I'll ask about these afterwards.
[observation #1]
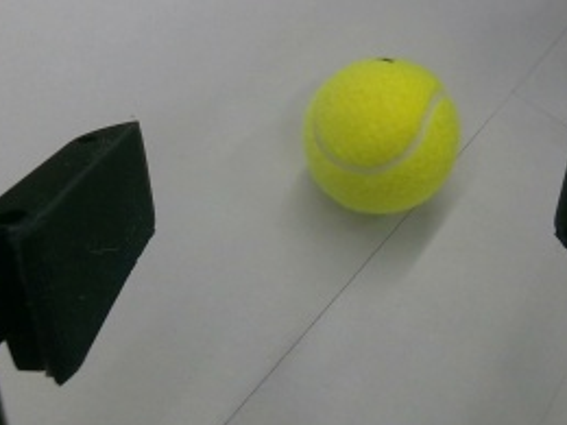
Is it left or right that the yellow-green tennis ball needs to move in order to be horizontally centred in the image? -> left
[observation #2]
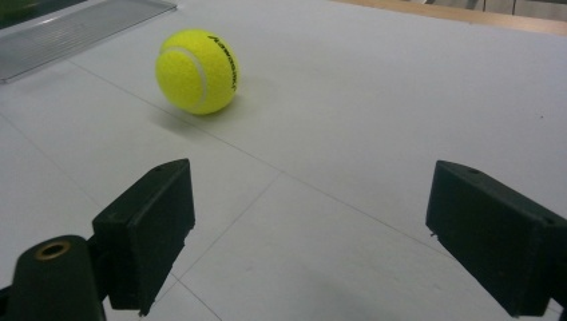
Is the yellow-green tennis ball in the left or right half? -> left
